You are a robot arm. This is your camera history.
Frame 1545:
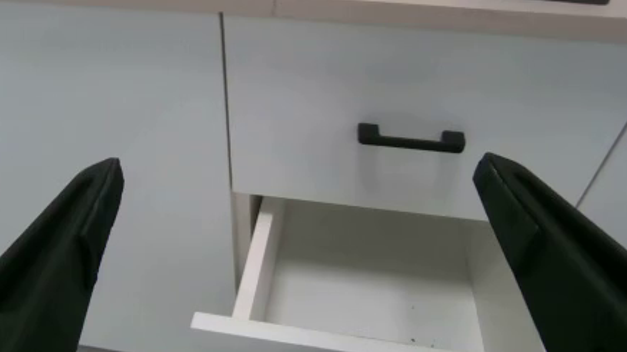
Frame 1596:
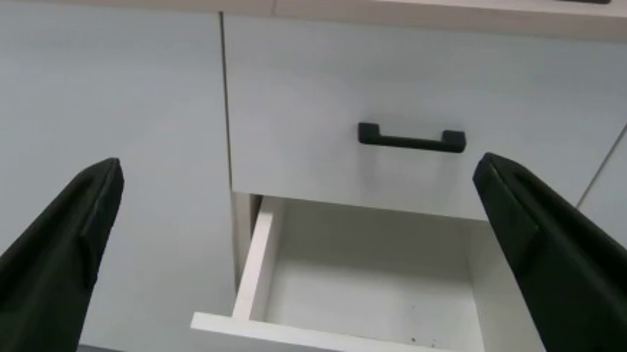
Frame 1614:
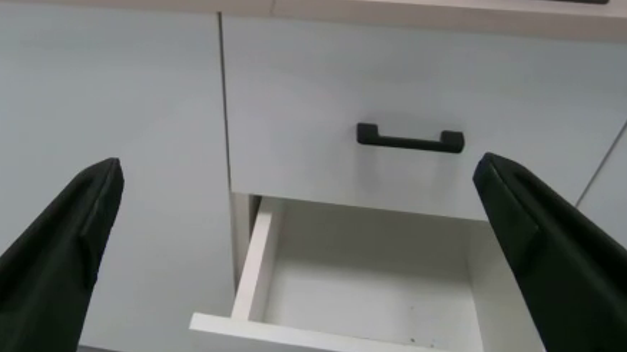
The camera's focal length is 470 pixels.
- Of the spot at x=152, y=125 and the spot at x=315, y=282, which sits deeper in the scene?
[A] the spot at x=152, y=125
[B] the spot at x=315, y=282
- [B]
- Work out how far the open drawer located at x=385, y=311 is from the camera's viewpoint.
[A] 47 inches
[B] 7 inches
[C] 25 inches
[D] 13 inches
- [C]
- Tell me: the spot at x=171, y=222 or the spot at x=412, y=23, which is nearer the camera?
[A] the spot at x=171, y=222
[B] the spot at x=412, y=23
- [B]
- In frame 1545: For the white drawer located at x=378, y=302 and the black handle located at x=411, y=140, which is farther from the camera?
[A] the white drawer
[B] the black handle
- [A]
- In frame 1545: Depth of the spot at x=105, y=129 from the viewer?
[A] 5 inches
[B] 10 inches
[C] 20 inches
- [C]
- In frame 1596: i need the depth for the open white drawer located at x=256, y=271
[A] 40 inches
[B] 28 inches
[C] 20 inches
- [C]
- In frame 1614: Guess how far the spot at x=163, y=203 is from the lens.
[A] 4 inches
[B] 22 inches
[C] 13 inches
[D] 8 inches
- [B]
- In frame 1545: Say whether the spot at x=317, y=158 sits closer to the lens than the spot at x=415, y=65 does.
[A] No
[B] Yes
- [A]
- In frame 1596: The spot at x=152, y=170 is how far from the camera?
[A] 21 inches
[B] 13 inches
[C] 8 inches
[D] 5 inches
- [A]
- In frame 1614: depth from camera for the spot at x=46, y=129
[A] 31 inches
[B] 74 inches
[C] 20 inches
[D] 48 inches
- [C]
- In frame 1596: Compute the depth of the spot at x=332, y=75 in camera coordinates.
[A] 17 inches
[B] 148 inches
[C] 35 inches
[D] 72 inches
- [A]
